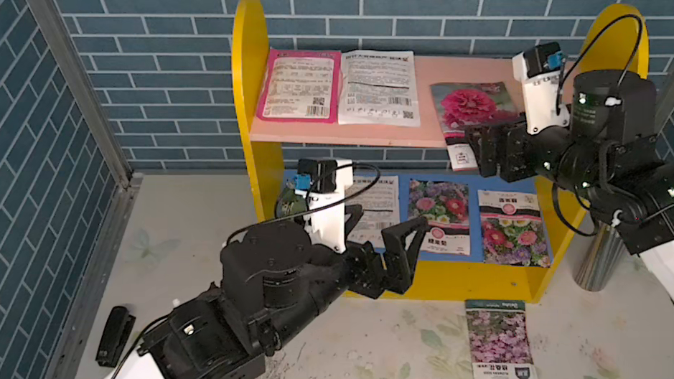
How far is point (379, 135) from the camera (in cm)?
72.3
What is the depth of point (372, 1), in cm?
95.4
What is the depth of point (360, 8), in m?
0.96
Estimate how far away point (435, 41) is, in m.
1.01
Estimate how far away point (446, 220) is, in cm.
96.1
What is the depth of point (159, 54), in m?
1.03
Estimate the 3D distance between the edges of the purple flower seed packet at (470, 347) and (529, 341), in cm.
11.0
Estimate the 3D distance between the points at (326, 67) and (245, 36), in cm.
17.5
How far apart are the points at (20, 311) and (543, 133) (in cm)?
87.3
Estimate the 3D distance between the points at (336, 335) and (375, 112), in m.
0.44
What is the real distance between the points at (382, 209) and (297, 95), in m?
0.30
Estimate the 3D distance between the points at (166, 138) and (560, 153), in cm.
91.5
